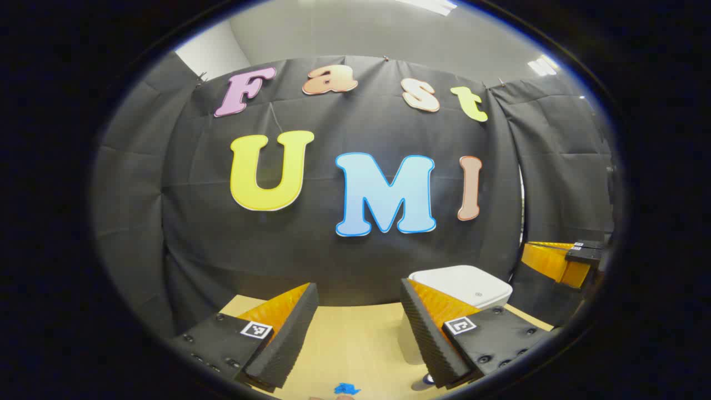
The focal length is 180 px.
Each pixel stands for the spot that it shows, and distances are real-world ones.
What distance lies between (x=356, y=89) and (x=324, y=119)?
0.18 m

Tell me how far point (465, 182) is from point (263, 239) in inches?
27.72

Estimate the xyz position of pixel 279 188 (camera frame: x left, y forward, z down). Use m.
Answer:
(0.230, 0.497, -0.061)

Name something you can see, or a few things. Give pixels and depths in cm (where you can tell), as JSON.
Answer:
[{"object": "black cloth wall", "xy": [344, 261], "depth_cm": 53.2}, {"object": "blue scrap", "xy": [346, 389]}, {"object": "white garbage bin", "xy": [464, 283]}]

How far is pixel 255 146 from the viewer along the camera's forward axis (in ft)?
1.61

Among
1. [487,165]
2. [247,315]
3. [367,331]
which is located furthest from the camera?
[487,165]

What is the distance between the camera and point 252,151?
0.49 metres

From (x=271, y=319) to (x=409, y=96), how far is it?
71.8cm

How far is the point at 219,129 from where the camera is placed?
1.577 feet

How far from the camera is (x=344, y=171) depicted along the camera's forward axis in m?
0.52

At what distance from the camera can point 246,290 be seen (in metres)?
0.52

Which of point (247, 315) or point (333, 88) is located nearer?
point (247, 315)

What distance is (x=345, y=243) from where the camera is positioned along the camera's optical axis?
52.8cm

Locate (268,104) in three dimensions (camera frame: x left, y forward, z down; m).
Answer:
(0.316, 0.489, -0.419)

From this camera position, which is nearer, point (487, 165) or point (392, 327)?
point (392, 327)

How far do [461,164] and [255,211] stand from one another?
70.3 cm

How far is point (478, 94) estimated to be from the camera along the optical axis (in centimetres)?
46.1

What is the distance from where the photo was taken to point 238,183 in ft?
1.60
